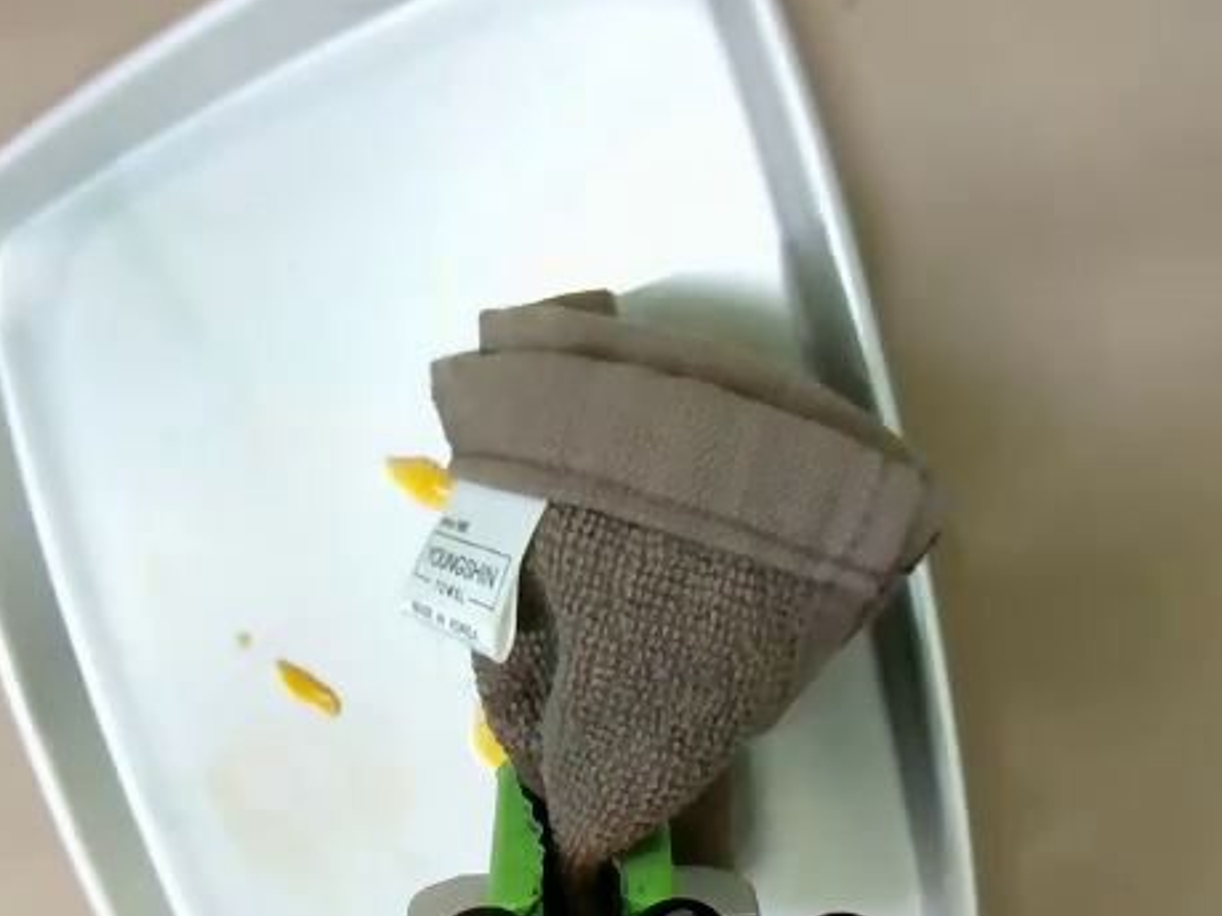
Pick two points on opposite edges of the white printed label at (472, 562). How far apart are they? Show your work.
Physical size ≈ 2.0 cm
Opposite edges: (452, 637), (492, 490)
Size in pixels = sqrt((492 - 452)^2 + (637 - 490)^2) = 152 px
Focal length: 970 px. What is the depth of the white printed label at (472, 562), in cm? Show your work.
Distance from the camera = focal length * physical size / size in pixels = 970 * 2.0 / 152 = 12.8 cm
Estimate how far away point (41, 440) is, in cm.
31.1
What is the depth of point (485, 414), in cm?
12.3
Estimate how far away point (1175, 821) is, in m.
0.20
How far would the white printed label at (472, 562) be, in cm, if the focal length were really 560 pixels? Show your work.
Distance from the camera = focal length * physical size / size in pixels = 560 * 2.0 / 152 = 7.4 cm
